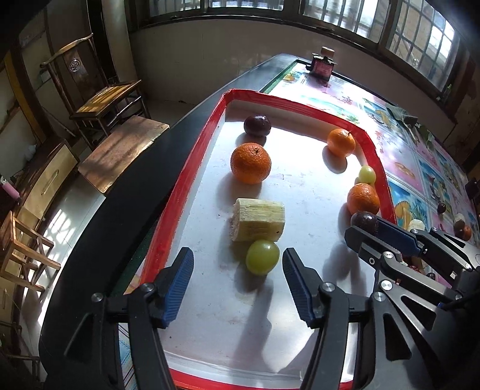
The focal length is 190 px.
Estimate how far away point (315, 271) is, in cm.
8.6
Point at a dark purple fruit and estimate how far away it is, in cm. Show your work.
Pixel: (257, 125)
Endpoints: (243, 125), (271, 125)
Size in pixels = 271 - 243 = 28 px
Actual size ≈ 3.0 cm
Distance from the camera = focal length * actual size / size in pixels = 190 * 3.0 / 28 = 20.4 cm
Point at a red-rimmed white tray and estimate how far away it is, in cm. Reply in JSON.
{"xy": [192, 167], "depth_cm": 15.1}
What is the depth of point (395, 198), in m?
0.186
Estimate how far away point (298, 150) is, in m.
0.200
